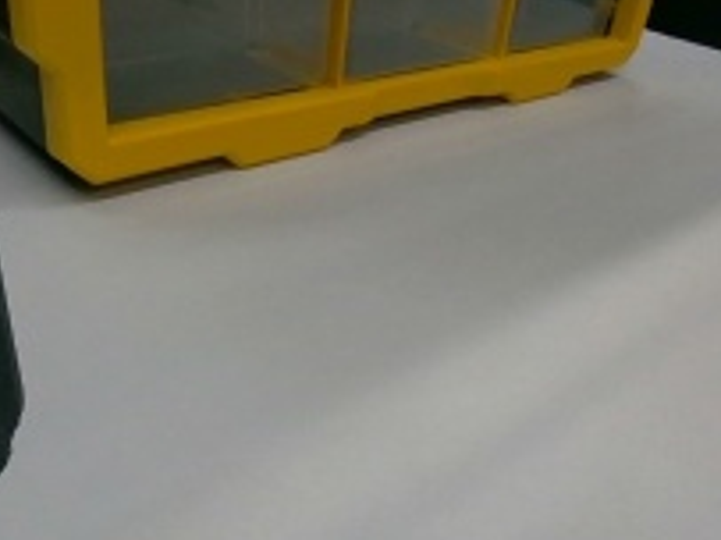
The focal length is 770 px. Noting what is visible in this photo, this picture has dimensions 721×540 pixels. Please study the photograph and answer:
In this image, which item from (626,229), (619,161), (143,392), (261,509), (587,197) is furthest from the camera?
(619,161)

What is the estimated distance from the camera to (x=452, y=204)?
327 millimetres

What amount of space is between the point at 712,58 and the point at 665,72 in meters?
0.09

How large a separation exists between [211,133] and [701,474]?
215 mm

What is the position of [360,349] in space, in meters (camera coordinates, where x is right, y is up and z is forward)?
(0.000, -0.024, 0.230)

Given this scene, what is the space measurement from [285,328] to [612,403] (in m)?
0.10

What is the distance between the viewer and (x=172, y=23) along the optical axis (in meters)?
0.29

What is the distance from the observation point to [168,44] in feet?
0.97

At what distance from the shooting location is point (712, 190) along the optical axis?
0.38 metres

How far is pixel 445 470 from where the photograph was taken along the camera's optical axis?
0.625ft

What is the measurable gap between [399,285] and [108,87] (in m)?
0.13

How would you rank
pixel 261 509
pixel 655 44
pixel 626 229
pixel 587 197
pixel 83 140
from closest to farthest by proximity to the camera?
pixel 261 509 < pixel 83 140 < pixel 626 229 < pixel 587 197 < pixel 655 44

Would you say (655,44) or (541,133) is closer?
(541,133)

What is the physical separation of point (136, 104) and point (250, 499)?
0.18 m

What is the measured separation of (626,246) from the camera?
0.31m

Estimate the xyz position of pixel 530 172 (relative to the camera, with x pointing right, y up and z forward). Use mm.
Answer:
(80, 46, 369)

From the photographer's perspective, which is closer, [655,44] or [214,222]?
[214,222]

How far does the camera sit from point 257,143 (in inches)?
13.02

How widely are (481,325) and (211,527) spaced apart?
11.7 centimetres

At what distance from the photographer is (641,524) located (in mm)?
183

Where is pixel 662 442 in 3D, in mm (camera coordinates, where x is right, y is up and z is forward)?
(82, -47, 210)

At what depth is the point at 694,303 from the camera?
11.00 inches

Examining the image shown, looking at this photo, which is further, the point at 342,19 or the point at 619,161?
the point at 619,161
